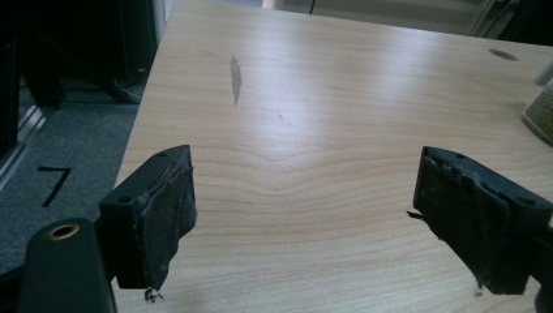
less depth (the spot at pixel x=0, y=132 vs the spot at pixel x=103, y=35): the spot at pixel x=0, y=132
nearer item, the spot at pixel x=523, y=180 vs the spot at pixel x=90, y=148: the spot at pixel x=523, y=180
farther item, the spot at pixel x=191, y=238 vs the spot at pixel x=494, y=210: the spot at pixel x=191, y=238
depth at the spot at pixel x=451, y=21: 60.9 inches
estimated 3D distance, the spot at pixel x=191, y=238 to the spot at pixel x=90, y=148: 48.2 inches
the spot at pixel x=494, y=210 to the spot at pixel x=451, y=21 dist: 74.6 inches
